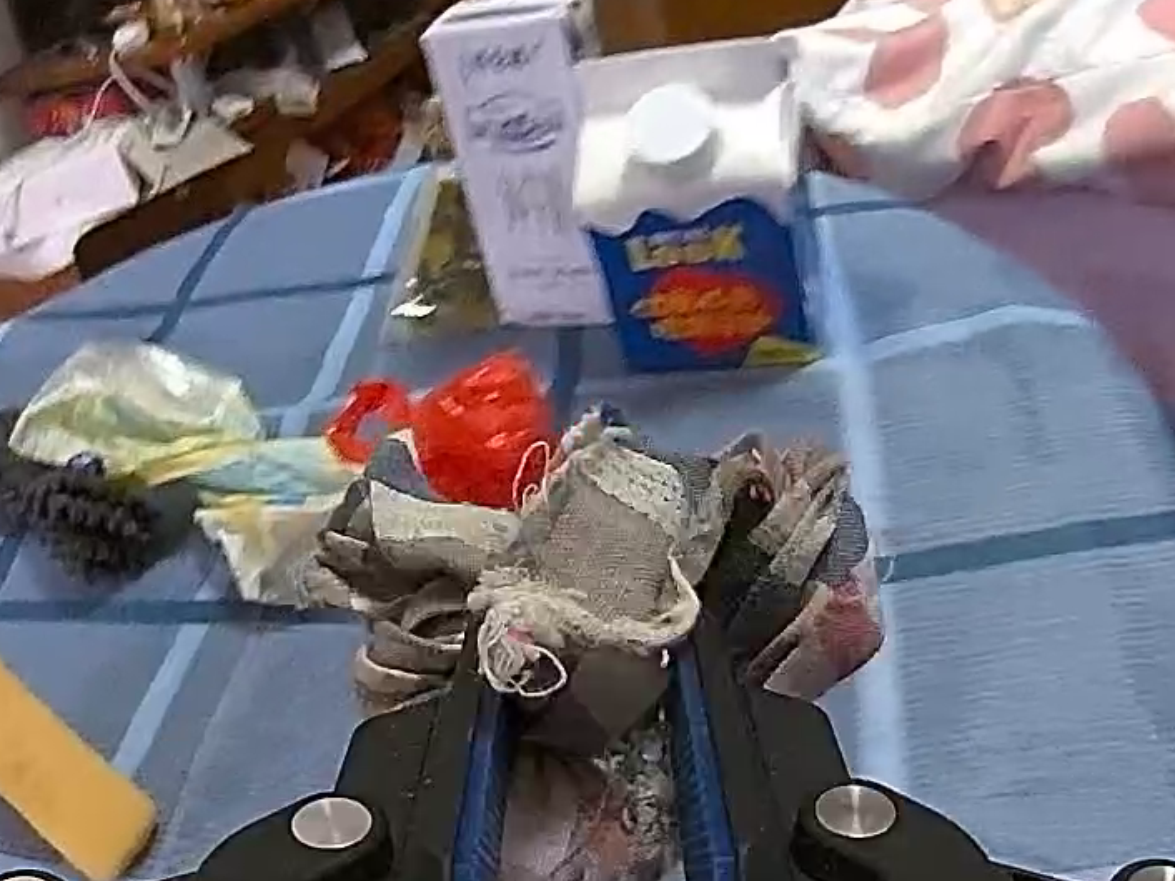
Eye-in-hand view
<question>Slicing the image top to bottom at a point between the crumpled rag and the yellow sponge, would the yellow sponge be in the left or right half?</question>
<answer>Left.</answer>
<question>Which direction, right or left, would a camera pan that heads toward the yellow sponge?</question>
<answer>Left.</answer>
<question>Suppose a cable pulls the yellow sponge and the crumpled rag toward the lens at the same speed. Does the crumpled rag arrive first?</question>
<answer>Yes.</answer>
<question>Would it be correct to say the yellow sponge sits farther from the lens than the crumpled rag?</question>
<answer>Yes.</answer>
